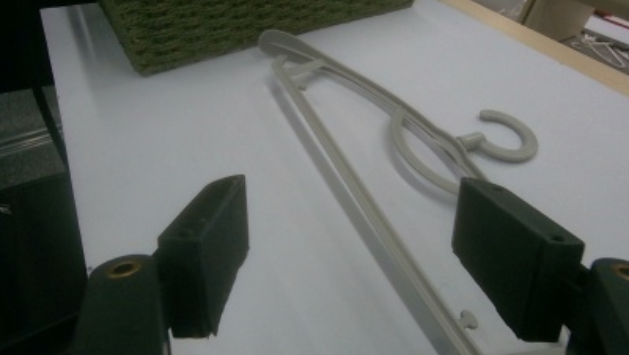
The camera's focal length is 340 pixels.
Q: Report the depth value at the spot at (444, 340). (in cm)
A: Looks like 18.7 centimetres.
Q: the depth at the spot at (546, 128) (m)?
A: Its depth is about 0.310 metres.
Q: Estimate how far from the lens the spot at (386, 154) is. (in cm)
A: It's roughly 28.2 centimetres from the lens.
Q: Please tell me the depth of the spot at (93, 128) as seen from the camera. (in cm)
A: The depth is 29.4 centimetres.
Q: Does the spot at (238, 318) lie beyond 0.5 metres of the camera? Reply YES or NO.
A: NO
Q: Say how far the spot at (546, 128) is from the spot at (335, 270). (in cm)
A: The distance is about 24.6 centimetres.
